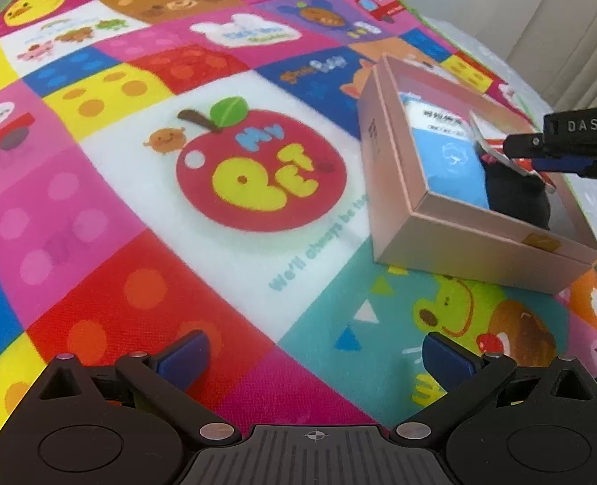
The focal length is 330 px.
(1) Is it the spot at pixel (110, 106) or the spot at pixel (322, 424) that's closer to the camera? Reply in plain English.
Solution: Depth-wise, of the spot at pixel (110, 106) and the spot at pixel (322, 424), the nearer is the spot at pixel (322, 424).
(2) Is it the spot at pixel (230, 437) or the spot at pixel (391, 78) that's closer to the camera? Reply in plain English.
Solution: Depth-wise, of the spot at pixel (230, 437) and the spot at pixel (391, 78), the nearer is the spot at pixel (230, 437).
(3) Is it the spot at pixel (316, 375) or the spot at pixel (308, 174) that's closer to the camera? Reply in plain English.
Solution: Depth-wise, of the spot at pixel (316, 375) and the spot at pixel (308, 174), the nearer is the spot at pixel (316, 375).
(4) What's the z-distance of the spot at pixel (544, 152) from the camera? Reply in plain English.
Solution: Along the camera's viewing axis, the spot at pixel (544, 152) is 155 millimeters out.
